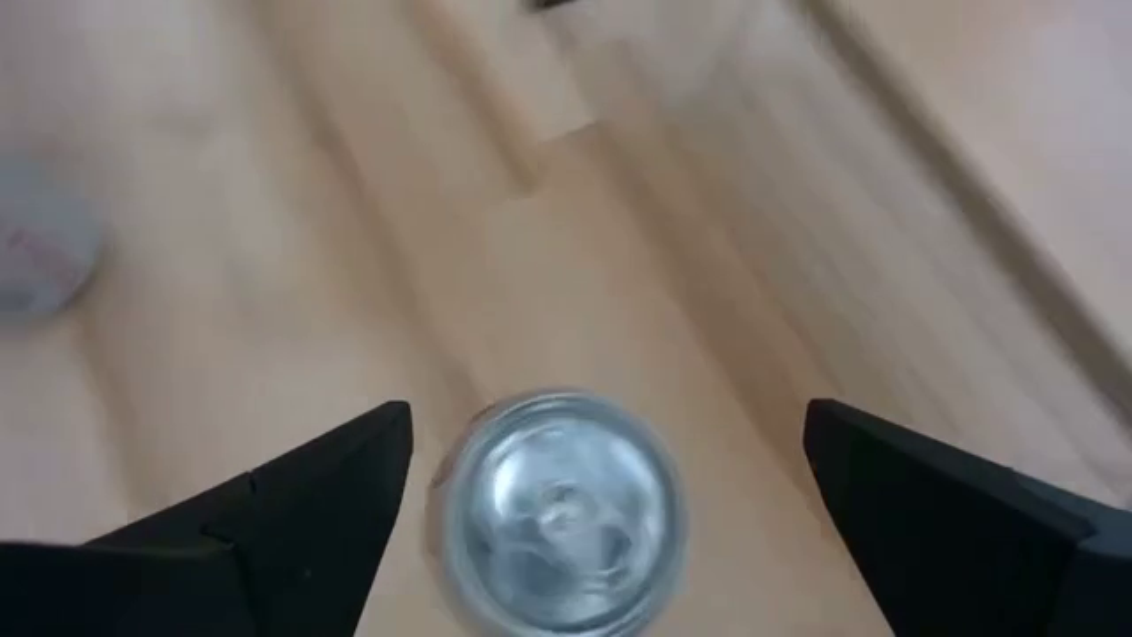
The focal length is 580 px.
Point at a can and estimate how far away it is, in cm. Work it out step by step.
Pixel: (48, 229)
Edge pixels: (50, 176), (50, 312)
Span in the image = 312 − 176 = 136 px
True span ≈ 5.6 cm
Depth = focal length × true span / span in the image = 580 × 5.6 / 136 = 23.9 cm
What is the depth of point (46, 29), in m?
0.300
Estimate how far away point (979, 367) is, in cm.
29.5
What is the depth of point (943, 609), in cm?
7.4
